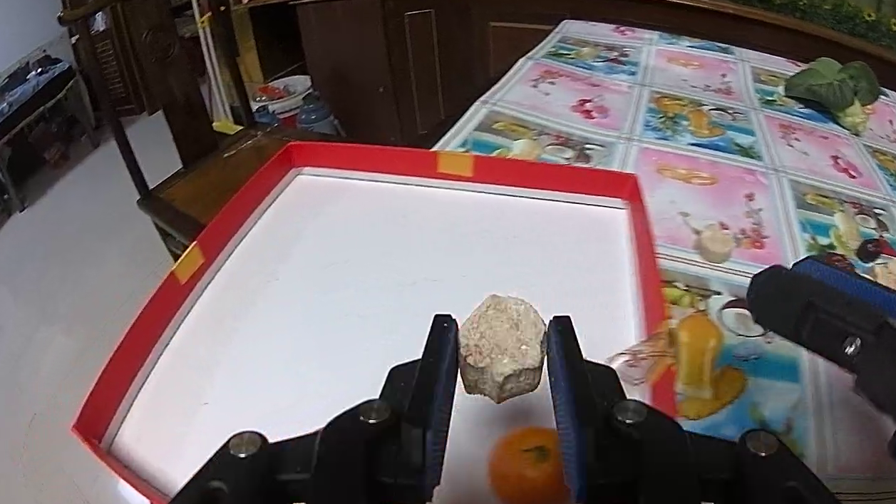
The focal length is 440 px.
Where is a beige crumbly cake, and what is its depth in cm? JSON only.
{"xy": [502, 356], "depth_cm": 10.8}
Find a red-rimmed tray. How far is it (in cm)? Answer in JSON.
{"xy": [365, 175], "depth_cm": 31.4}
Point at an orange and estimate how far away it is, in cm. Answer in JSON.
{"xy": [532, 468], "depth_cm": 13.2}
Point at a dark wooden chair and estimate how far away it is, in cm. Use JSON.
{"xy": [173, 73], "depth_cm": 78.2}
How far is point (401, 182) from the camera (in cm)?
31.3
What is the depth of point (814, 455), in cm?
15.3
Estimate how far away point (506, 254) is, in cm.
26.1
